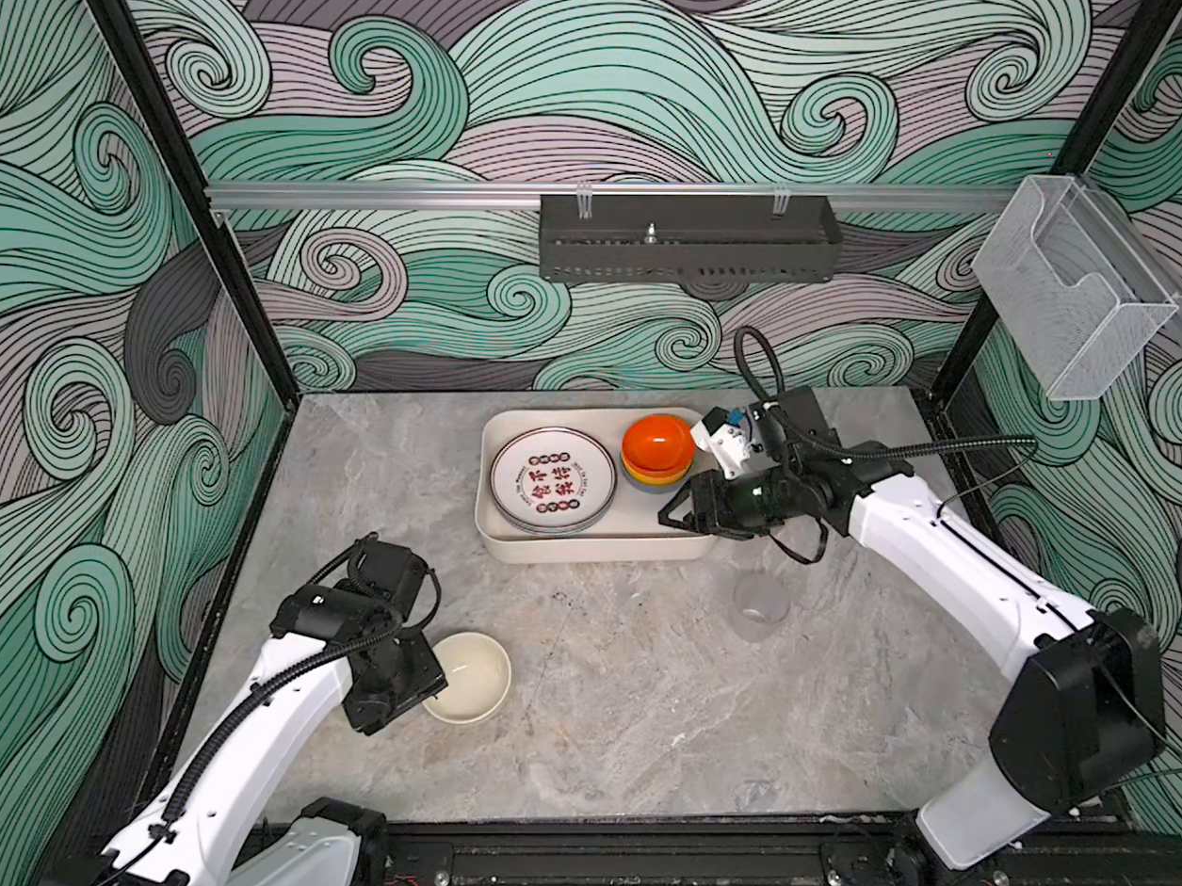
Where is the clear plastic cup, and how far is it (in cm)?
(758, 609), 96.5 cm
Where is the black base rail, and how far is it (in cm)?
(716, 875), 75.5 cm
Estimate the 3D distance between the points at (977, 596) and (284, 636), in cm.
52.2
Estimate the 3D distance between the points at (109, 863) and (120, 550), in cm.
54.2
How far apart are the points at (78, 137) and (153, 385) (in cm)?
29.6
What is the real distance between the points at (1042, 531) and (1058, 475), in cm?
9.0
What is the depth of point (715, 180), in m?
0.988
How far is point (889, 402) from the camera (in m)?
1.270
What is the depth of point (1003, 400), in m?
1.120
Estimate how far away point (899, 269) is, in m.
1.109
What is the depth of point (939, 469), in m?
1.146
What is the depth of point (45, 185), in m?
0.718
